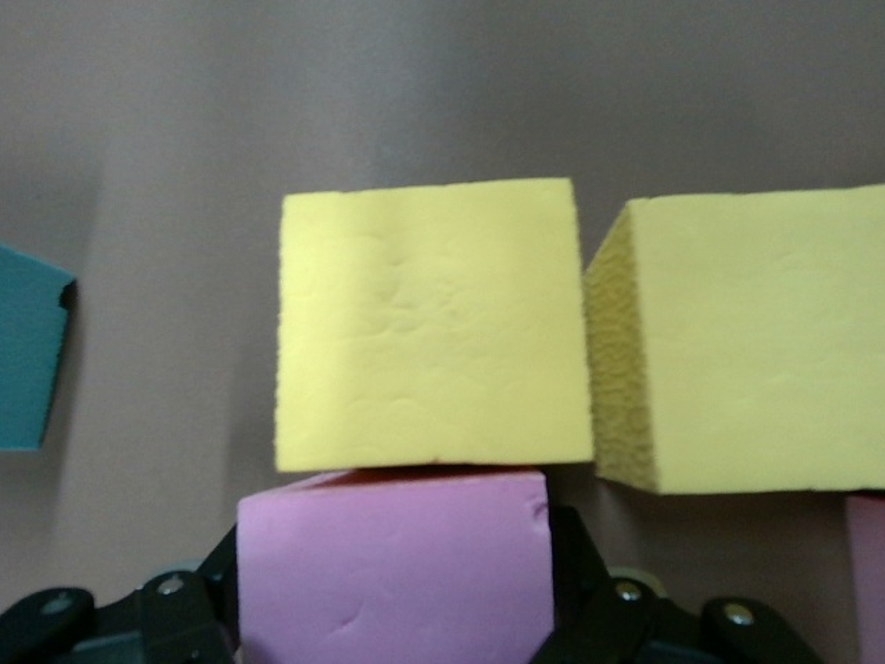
Q1. Gripper fingertips — closer to the pink block @ (864,508) or the lilac block @ (419,563)?
A1. the lilac block

